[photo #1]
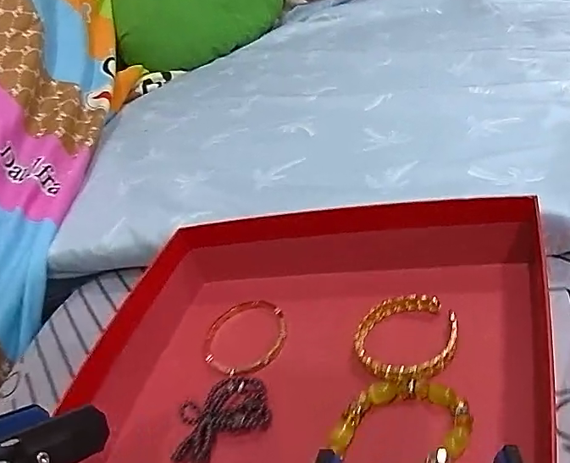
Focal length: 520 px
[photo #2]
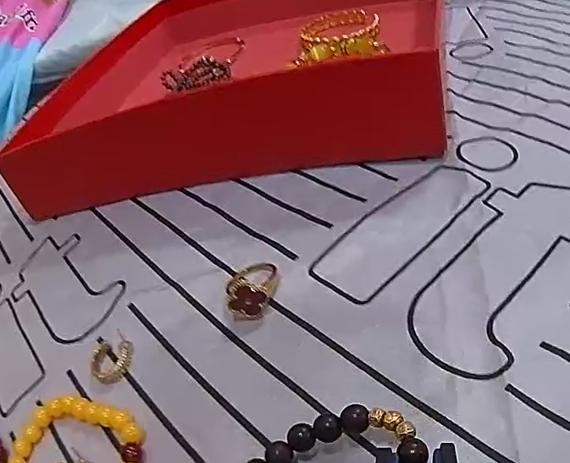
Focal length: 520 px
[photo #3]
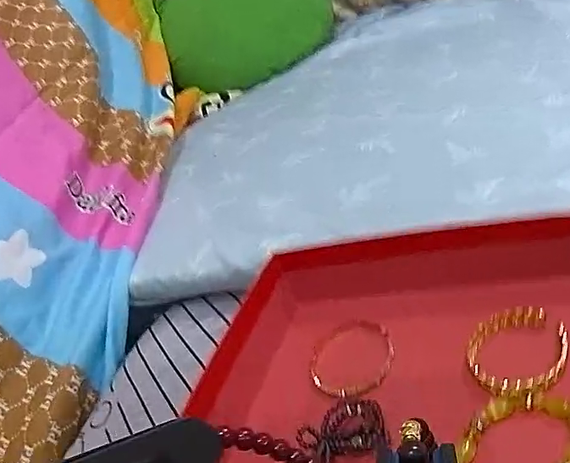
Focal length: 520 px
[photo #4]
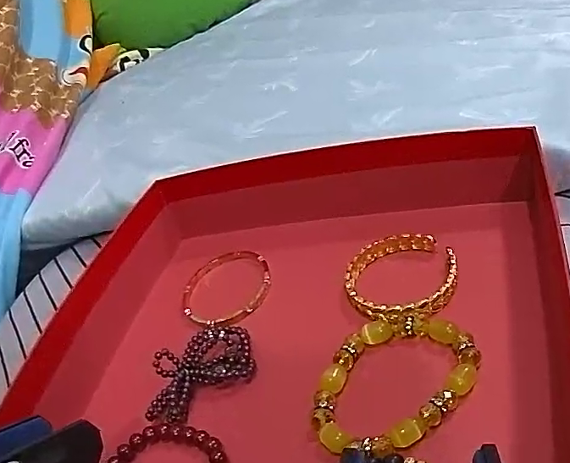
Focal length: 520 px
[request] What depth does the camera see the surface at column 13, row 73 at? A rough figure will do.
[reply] 24 inches.
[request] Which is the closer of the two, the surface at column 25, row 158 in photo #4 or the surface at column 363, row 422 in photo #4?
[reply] The surface at column 363, row 422 in photo #4.
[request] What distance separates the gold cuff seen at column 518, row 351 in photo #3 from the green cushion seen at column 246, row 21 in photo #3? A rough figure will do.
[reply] 33 inches.
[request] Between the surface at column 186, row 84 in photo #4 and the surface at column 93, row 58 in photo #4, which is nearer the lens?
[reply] The surface at column 186, row 84 in photo #4.
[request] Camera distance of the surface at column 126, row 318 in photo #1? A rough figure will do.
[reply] 12 inches.
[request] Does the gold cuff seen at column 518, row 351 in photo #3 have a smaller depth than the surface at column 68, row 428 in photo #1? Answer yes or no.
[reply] No.
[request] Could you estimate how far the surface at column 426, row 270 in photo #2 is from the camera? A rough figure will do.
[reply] 7 inches.
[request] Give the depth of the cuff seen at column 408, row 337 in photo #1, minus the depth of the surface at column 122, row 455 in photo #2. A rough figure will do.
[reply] 5 inches.
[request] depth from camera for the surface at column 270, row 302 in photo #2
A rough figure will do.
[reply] 7 inches.
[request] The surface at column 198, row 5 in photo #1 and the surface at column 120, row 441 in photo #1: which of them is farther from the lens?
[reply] The surface at column 198, row 5 in photo #1.
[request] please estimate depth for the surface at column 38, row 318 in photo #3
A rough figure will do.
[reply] 19 inches.
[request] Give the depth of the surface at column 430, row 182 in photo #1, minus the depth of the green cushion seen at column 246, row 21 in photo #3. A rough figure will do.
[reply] -23 inches.
